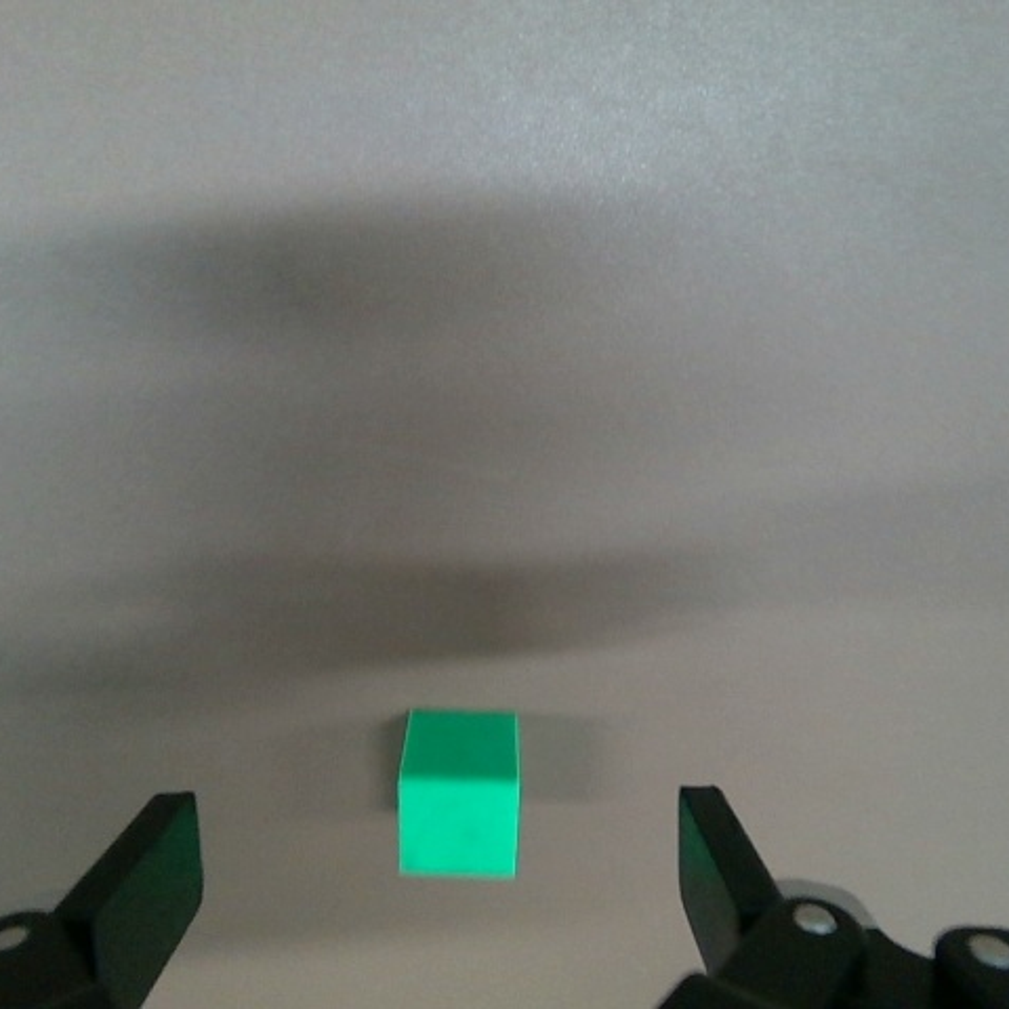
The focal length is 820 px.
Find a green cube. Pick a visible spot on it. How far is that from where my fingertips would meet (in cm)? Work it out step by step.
Where the fingertips would meet: pixel (441, 804), depth ~ 16.4 cm
Green cube: pixel (459, 787), depth ~ 23.1 cm
Forward = object depth - fingertip depth = 23.1 - 16.4 = 6.7 cm
Right of the fingertips ~ 0.1 cm
Down from the fingertips ~ 2.0 cm
Straight-line distance = sqrt(forward**2 + right**2 + down**2) = sqrt(6.7**2 + 0.1**2 + 2.0**2) = 7.0 cm
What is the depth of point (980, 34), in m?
0.190
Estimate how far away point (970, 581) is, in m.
0.242
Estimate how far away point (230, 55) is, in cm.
19.3
